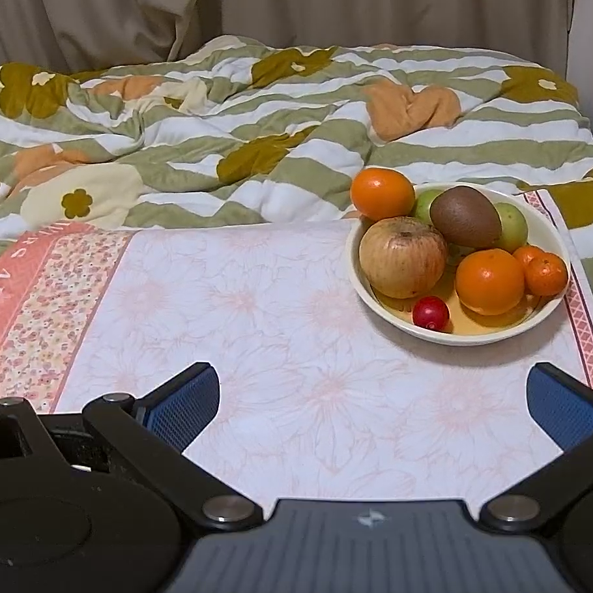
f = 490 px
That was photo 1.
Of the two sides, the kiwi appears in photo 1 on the right.
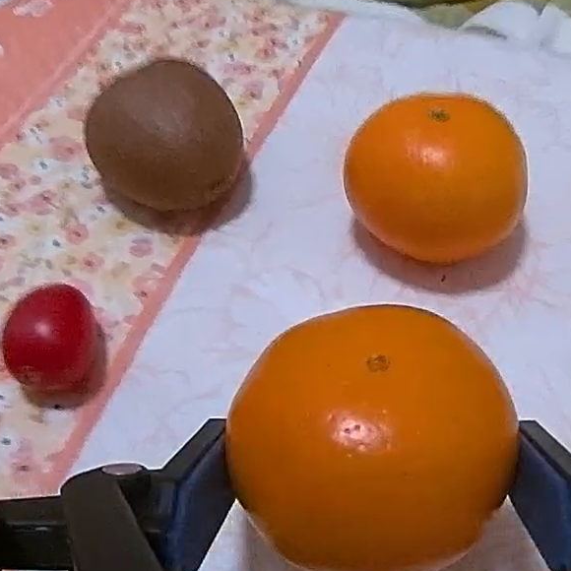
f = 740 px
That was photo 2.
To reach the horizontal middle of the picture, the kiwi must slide right.
